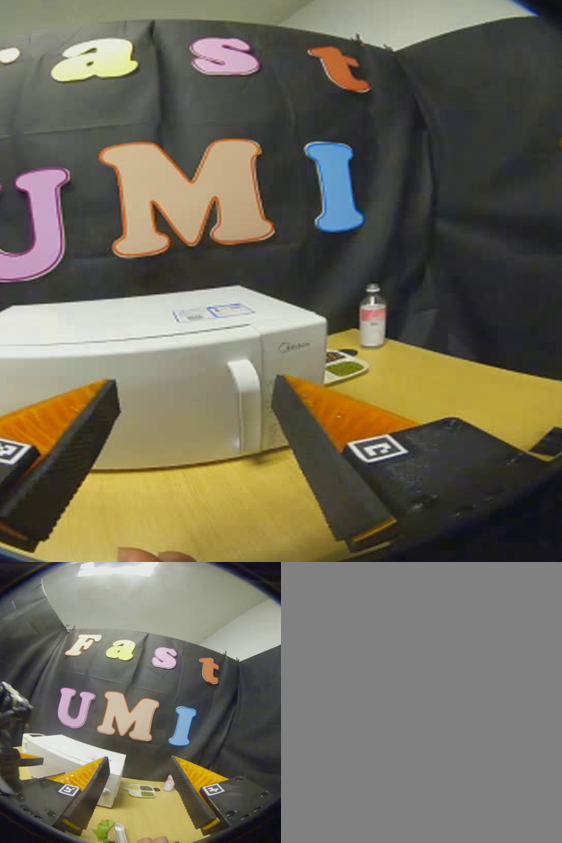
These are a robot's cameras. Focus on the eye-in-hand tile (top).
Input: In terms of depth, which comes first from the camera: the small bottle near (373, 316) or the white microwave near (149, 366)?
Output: white microwave
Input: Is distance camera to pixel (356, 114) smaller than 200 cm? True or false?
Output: true
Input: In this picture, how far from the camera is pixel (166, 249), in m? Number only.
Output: 0.66
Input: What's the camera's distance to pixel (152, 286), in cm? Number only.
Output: 66
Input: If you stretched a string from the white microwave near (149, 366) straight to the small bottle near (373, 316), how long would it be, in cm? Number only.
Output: 57
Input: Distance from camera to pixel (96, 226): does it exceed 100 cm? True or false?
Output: false
